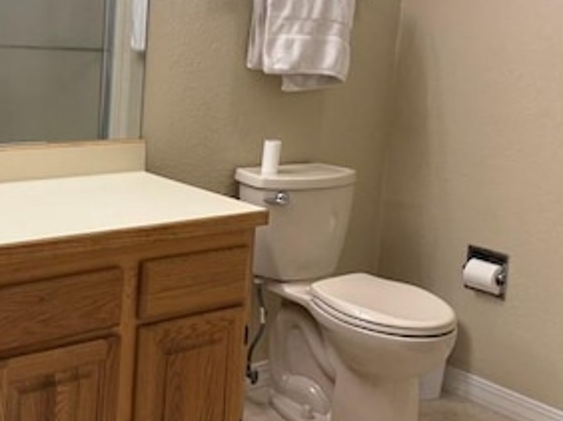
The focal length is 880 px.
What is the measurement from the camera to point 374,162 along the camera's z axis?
3.39 meters

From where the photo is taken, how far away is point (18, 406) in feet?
6.09

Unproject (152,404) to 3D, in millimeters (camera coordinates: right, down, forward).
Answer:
(-307, 456, 2110)

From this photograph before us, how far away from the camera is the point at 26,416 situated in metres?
1.88

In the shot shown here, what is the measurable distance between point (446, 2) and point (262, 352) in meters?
1.40

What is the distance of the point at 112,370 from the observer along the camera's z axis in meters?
2.00

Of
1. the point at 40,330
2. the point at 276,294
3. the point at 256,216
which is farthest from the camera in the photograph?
the point at 276,294

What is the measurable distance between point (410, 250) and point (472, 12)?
35.6 inches

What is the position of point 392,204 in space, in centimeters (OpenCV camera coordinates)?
(42, -3, 343)

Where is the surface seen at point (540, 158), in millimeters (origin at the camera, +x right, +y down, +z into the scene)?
(842, -176, 3002)

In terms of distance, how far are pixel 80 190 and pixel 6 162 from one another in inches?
8.7

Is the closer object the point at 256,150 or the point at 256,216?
the point at 256,216

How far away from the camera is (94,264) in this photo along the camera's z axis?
190 centimetres

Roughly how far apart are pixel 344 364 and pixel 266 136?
2.58ft

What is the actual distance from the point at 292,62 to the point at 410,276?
1039 mm

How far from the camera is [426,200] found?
3.32m

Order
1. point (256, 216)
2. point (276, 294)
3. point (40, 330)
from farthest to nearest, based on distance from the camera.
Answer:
point (276, 294)
point (256, 216)
point (40, 330)

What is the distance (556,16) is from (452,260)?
929 mm

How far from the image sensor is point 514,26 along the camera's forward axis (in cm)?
300

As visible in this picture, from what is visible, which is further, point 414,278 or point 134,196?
point 414,278

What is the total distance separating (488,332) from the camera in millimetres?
3215

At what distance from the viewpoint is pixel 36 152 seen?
2.35m

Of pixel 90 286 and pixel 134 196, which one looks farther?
pixel 134 196
